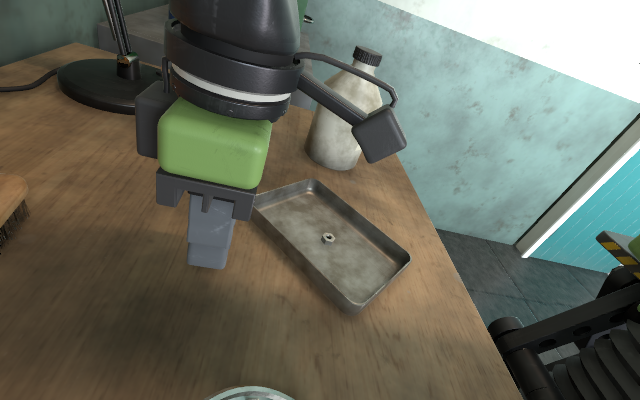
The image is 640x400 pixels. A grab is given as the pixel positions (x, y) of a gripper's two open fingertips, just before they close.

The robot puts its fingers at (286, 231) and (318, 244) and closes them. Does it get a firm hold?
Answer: No

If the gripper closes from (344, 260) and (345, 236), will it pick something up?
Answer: No

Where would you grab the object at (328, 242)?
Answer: [[311, 235], [341, 250]]

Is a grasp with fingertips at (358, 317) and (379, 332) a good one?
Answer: No

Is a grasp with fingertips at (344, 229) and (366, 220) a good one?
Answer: Yes

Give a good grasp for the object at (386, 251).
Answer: [[366, 287], [385, 307]]

